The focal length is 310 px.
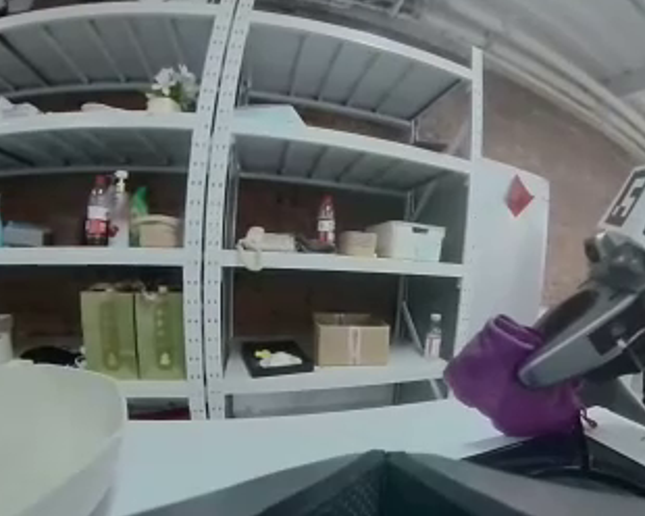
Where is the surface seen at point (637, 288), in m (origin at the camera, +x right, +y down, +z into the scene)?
(0.200, 0.013, 0.142)

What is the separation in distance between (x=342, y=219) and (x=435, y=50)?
139.1 cm

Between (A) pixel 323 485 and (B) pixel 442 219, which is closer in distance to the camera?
(A) pixel 323 485

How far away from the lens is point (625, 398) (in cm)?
52.5

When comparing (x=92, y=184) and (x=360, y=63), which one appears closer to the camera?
(x=360, y=63)

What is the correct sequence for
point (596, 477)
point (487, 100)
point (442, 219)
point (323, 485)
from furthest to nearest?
1. point (487, 100)
2. point (442, 219)
3. point (596, 477)
4. point (323, 485)

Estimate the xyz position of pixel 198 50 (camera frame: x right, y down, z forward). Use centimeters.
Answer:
(-53.3, -86.8, 121.4)

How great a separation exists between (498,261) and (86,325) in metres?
1.618

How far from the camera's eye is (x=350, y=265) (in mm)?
1094

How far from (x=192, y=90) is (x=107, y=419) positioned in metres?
1.082

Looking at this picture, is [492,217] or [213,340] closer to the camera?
[213,340]

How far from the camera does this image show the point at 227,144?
1.005 meters

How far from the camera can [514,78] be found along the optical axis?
2.014 metres

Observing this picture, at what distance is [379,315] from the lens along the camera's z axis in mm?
1788

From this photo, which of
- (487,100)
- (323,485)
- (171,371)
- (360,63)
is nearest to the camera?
(323,485)

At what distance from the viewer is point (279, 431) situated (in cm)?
38.5

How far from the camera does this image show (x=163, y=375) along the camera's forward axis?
974 mm

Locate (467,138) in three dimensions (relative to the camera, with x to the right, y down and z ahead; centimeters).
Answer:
(60.2, -53.2, 124.1)

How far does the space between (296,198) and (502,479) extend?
1679 mm

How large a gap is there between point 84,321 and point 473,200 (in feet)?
4.817

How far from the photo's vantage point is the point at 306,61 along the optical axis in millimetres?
1296

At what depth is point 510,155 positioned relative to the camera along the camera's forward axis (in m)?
2.068

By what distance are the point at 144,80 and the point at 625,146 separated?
4.213 metres
